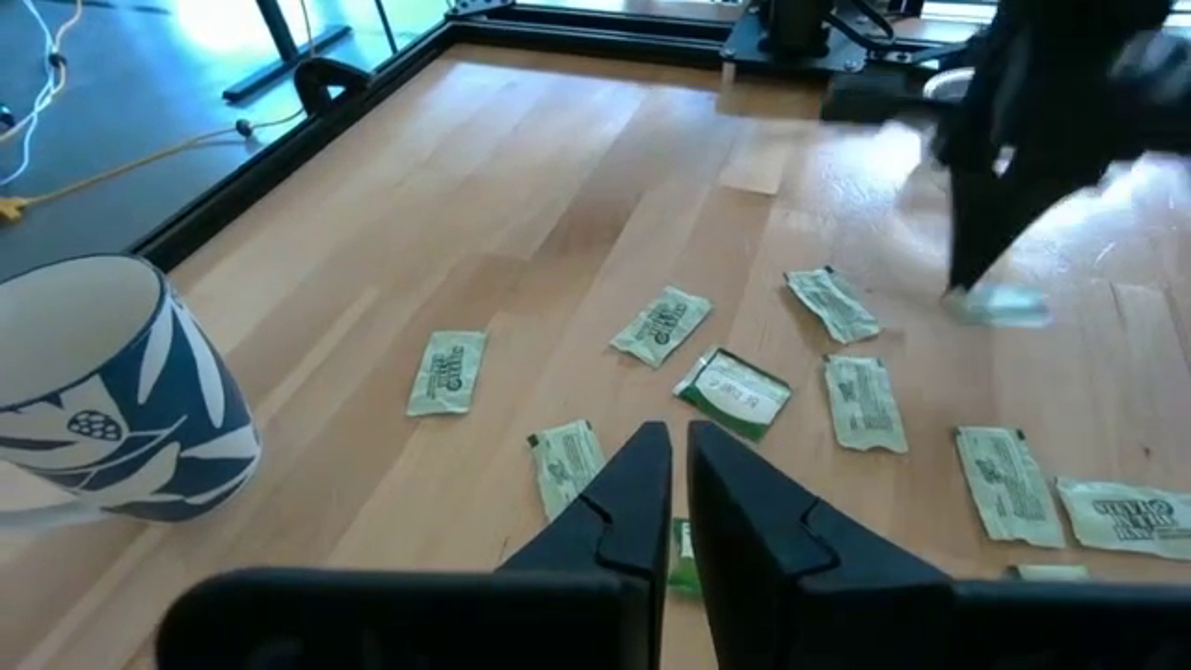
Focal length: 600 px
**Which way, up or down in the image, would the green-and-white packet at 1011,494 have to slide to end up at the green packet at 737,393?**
Up.

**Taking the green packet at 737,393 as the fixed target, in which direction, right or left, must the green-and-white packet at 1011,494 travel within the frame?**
Left.

